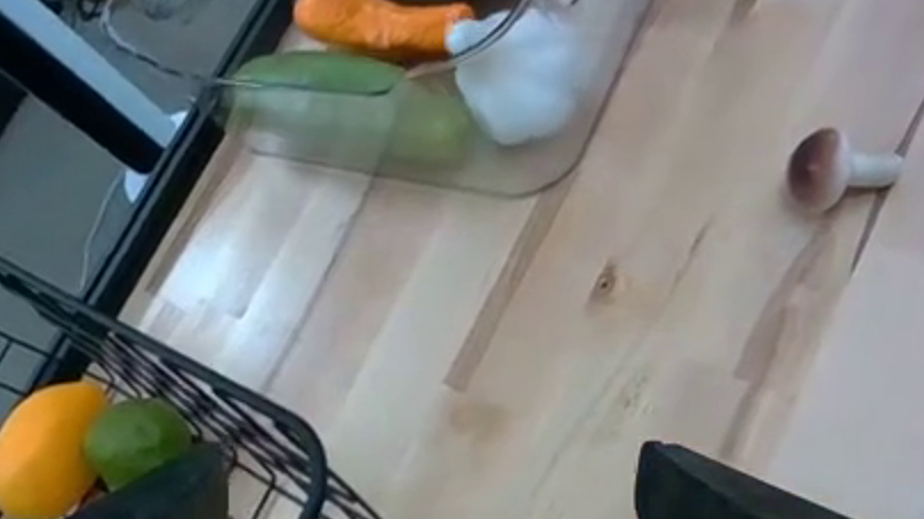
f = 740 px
Input: Imagine someone sliding the orange-and-green fruit at (x=37, y=476) over to the small mushroom. Right or left, in the image?
Output: Right
Input: Which direction in the image, down or up, should the orange-and-green fruit at (x=37, y=476) be moved toward the small mushroom?
Output: Up
